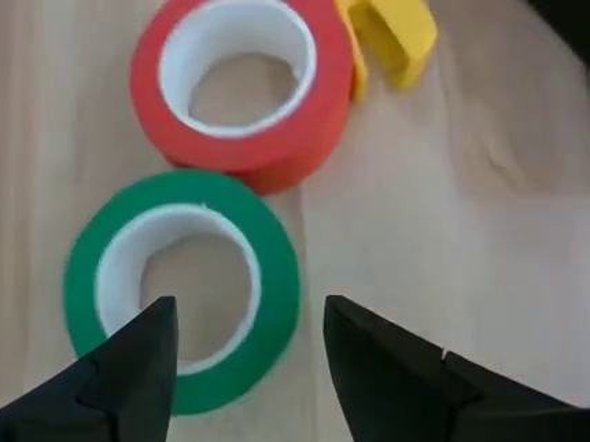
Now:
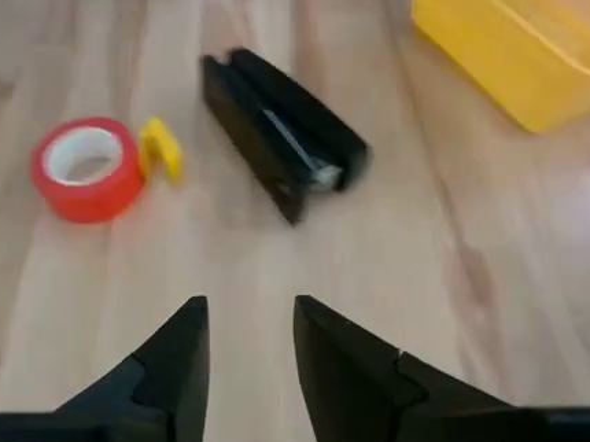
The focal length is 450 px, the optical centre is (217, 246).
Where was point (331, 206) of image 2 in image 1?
out of view
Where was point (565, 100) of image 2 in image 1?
out of view
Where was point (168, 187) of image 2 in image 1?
[394, 108]
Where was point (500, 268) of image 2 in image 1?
out of view
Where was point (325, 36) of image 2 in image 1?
out of view
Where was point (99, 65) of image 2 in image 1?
out of view
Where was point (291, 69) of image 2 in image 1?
out of view
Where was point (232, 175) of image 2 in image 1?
[530, 68]
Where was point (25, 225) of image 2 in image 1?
hidden
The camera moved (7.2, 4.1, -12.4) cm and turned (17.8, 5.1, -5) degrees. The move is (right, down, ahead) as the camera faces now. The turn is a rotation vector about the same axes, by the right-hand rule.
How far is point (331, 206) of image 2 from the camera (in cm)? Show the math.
In image 1: out of view, so can't triangulate
Depth ≈ 25.0 cm
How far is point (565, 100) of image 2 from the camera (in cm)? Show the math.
In image 1: out of view, so can't triangulate
Depth ≈ 23.2 cm
